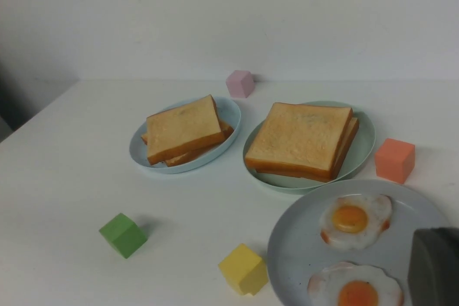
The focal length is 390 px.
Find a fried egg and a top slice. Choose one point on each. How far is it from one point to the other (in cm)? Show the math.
Fried egg: at (350, 287), depth: about 38.2 cm
Top slice: at (184, 130), depth: about 61.2 cm
Difference in the image plane: about 27.7 cm
Depth difference = 61.2 - 38.2 = 23.0 cm
Total distance = sqrt(difference in the image plane^2 + depth difference^2) = sqrt(27.7^2 + 23.0^2) = 36.0 cm
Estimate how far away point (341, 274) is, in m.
0.396
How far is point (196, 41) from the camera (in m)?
0.741
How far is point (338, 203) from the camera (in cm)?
46.4
